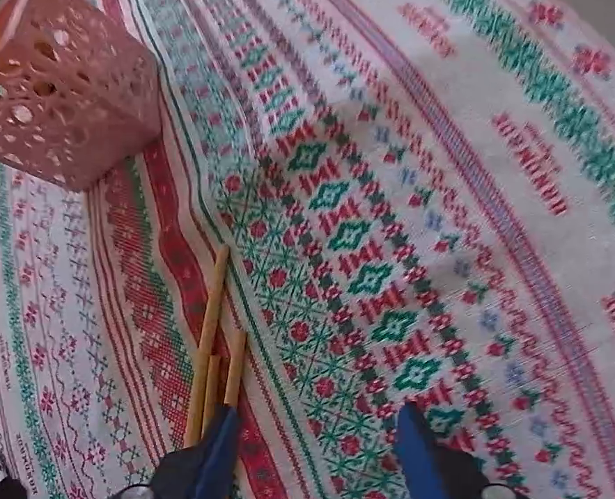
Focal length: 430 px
**Question:** How far does the camera sit from the spot at (x=595, y=183)?
[A] 6.5 cm [B] 11.9 cm
**Answer:** B

**Question:** Say how far the spot at (x=378, y=113) is from the spot at (x=212, y=378).
[A] 7.3 cm [B] 11.9 cm
**Answer:** B

**Question:** Which is closer to the camera if you compare the spot at (x=432, y=228) and the spot at (x=420, y=460)?
[A] the spot at (x=432, y=228) [B] the spot at (x=420, y=460)
**Answer:** B

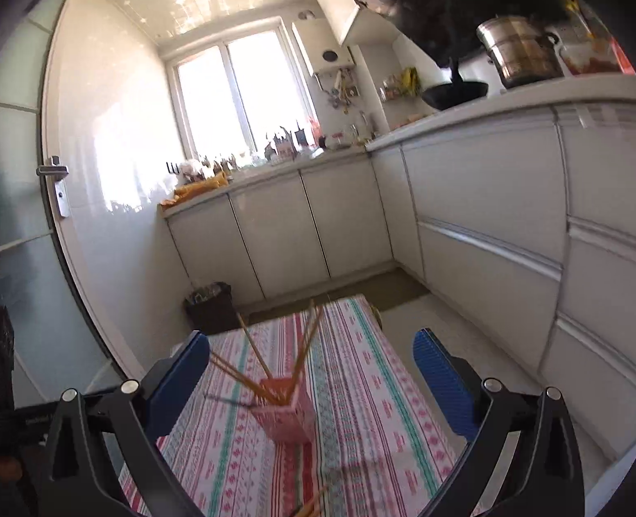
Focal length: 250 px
**Question:** How far does the camera sit from the spot at (x=200, y=128)?
[A] 172.1 cm [B] 556.0 cm [C] 254.5 cm [D] 376.2 cm
**Answer:** A

**Question:** Say how far the spot at (x=326, y=476) is from the spot at (x=200, y=128).
[A] 877.3 cm [B] 224.2 cm [C] 1735.2 cm [D] 443.5 cm
**Answer:** B

**Question:** Which is closer to the camera if you compare the spot at (x=326, y=476) and the spot at (x=509, y=325)?
[A] the spot at (x=326, y=476) [B] the spot at (x=509, y=325)
**Answer:** A

